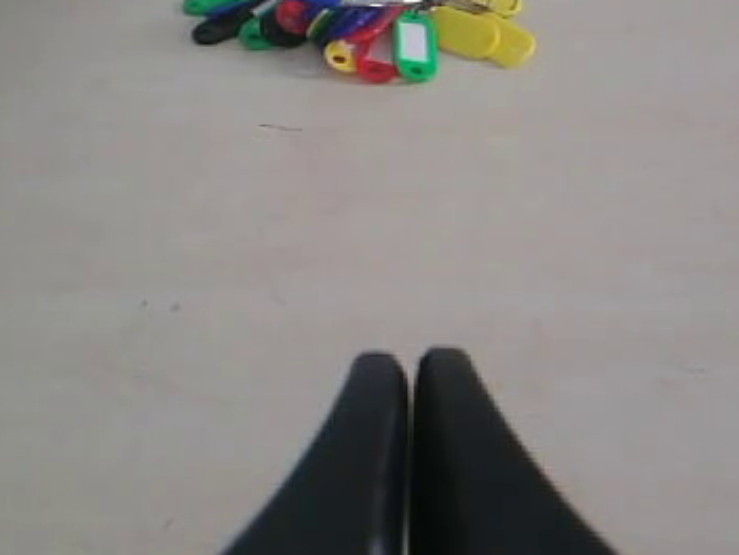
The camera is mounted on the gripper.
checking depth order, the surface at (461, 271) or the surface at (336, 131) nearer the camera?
the surface at (461, 271)
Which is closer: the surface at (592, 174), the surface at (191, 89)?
the surface at (592, 174)
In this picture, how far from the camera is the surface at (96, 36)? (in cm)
57.8 cm
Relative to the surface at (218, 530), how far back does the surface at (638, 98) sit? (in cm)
14.0 cm
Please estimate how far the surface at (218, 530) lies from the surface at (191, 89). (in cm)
26.2 cm
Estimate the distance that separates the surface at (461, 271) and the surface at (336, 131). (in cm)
11.5 cm
